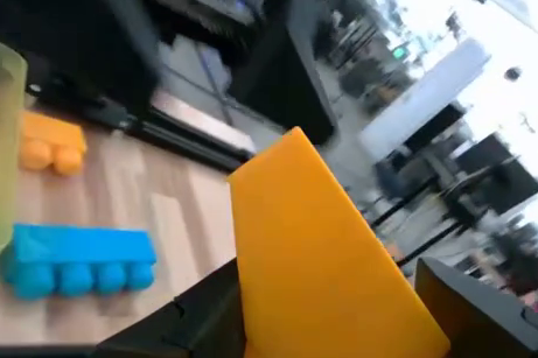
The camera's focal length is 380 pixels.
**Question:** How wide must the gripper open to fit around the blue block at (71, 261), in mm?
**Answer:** 61 mm

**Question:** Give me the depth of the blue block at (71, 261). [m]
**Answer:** 0.321 m

